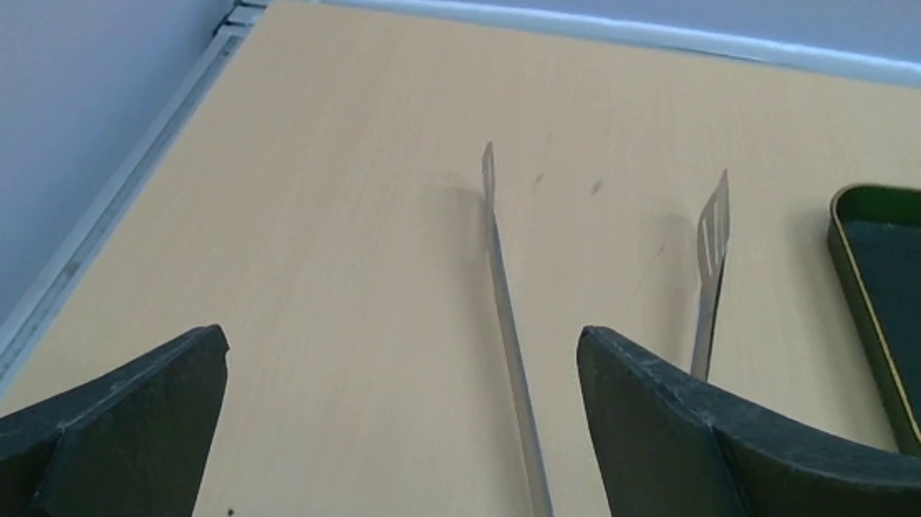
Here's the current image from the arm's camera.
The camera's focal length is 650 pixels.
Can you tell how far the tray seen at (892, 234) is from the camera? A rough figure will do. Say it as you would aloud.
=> thirty-six centimetres
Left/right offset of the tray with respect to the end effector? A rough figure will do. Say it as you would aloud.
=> twenty-seven centimetres to the right
